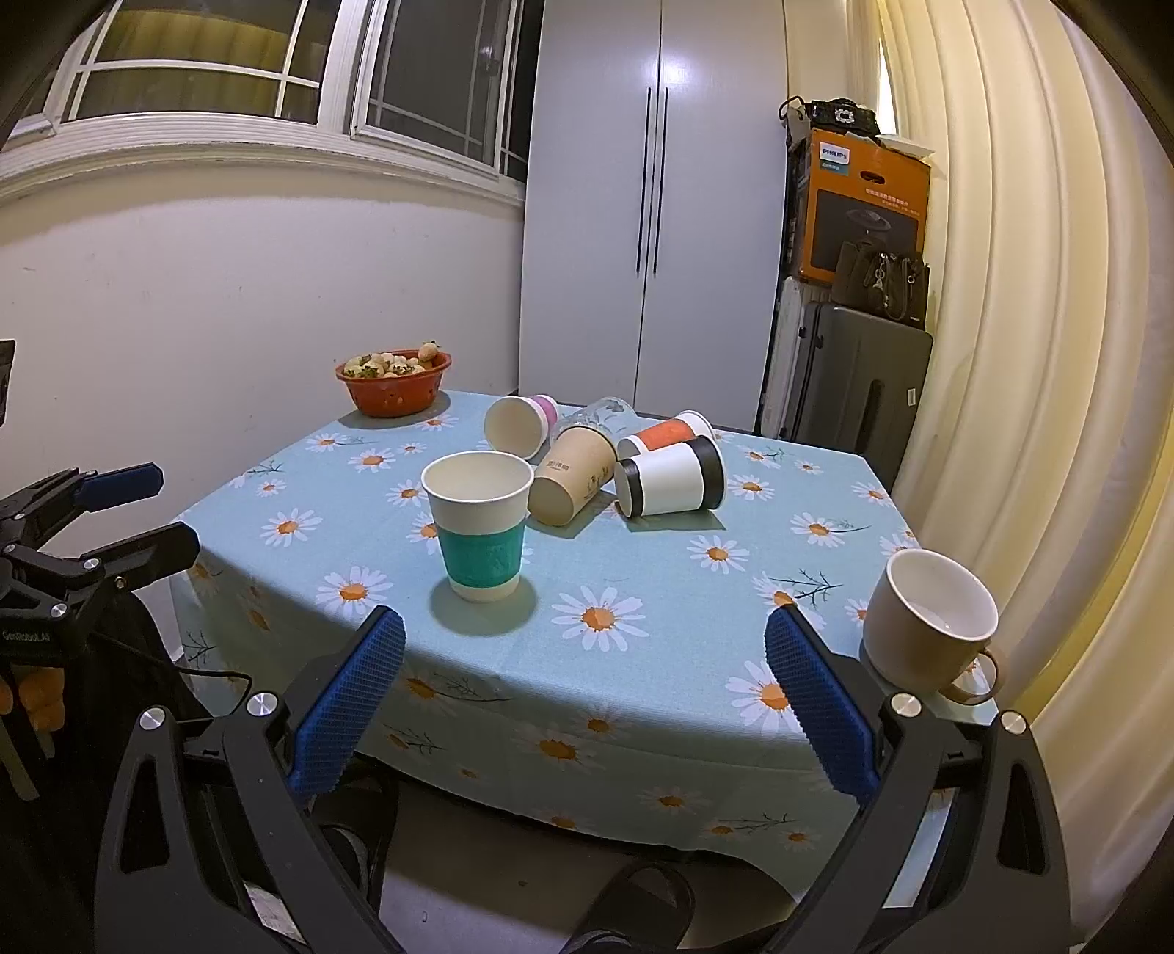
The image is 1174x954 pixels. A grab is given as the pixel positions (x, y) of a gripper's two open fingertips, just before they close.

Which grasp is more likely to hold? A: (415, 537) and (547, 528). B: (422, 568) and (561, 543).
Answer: A

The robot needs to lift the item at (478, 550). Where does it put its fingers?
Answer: [[416, 535], [544, 531]]

